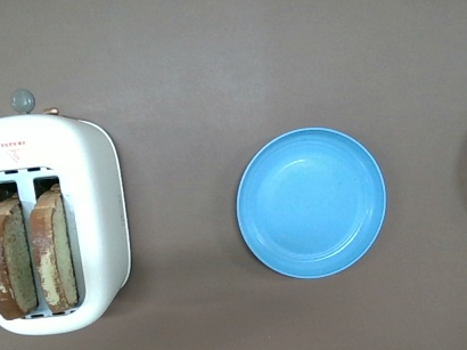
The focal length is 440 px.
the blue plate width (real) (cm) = 20.0
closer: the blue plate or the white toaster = white toaster
